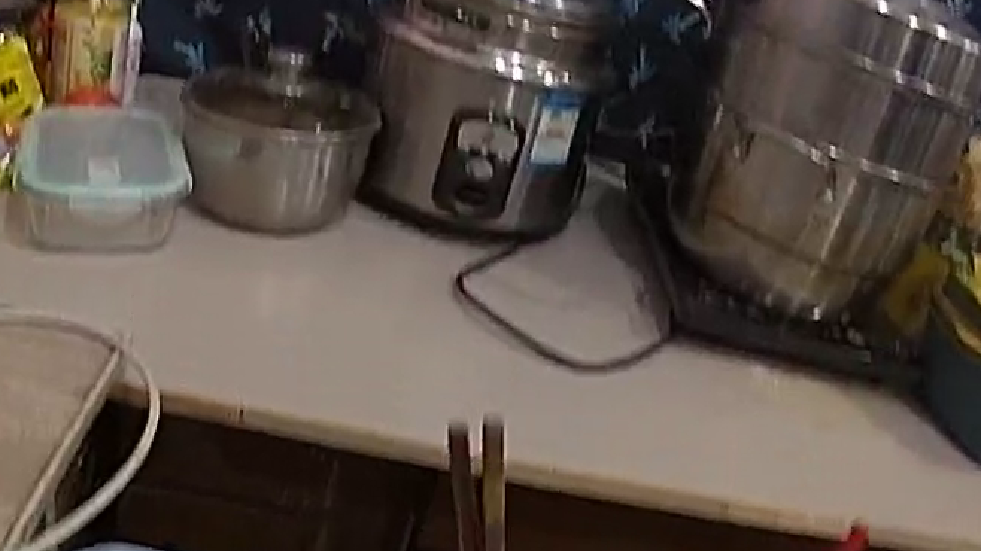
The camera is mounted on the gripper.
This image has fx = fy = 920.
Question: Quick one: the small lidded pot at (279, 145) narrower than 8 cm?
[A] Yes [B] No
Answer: B

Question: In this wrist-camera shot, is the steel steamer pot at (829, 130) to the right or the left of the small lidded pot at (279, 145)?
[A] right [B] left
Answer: A

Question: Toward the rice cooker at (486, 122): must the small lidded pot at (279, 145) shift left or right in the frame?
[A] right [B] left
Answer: A

